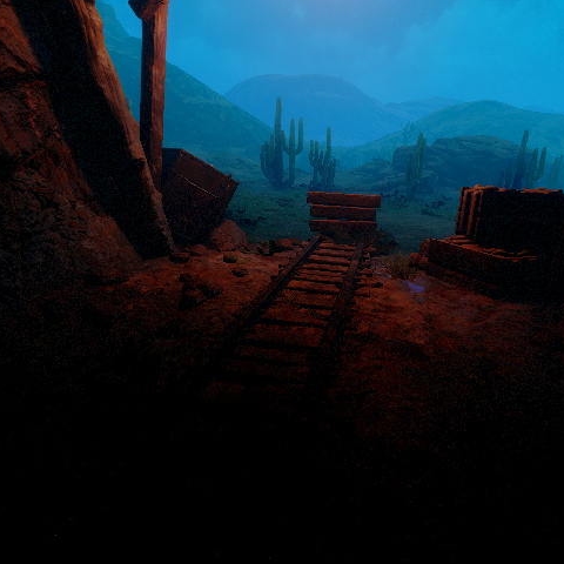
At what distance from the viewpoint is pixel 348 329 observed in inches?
120

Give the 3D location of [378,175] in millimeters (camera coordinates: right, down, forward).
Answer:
(8518, -9253, 31913)

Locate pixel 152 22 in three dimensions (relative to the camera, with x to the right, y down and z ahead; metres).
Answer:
(-1.55, -3.13, 4.63)

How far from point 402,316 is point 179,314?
196 centimetres

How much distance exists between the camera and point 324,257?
5123 mm

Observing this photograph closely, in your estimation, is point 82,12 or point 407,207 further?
point 407,207

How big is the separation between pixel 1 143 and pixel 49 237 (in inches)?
38.9

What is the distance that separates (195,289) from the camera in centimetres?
360

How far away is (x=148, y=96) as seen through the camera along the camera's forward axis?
4.89 m

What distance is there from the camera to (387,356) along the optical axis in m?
2.67

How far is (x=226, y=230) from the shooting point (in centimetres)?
627

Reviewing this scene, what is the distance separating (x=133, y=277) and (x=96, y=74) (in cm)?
189

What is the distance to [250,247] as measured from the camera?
611 cm

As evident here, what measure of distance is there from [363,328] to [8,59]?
3478 mm

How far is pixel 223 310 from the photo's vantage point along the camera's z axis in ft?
11.0

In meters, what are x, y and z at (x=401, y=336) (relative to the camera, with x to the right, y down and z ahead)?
(0.97, 0.44, 2.96)

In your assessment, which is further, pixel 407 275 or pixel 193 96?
pixel 193 96

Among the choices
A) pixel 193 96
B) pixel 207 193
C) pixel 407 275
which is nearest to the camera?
pixel 407 275

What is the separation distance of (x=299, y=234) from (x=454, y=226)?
5.78m

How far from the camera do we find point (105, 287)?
3.56 metres

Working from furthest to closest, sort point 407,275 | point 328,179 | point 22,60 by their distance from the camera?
1. point 328,179
2. point 407,275
3. point 22,60

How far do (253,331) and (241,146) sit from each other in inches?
2105

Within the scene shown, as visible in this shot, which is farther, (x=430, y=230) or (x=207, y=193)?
(x=430, y=230)
